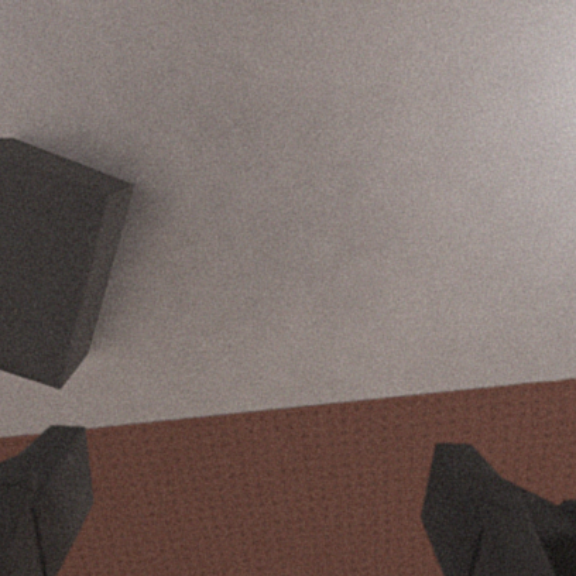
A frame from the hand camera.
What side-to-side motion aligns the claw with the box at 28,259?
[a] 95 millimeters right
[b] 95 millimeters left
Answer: [b]
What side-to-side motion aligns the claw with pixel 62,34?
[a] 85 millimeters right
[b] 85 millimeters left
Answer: [b]
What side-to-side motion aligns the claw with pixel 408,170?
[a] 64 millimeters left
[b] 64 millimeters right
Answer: [b]
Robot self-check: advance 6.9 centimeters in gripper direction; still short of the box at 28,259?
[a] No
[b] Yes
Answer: [b]
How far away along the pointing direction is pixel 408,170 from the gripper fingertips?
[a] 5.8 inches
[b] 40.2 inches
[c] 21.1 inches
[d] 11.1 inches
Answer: [a]
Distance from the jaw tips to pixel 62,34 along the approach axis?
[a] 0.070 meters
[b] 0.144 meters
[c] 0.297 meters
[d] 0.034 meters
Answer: [b]
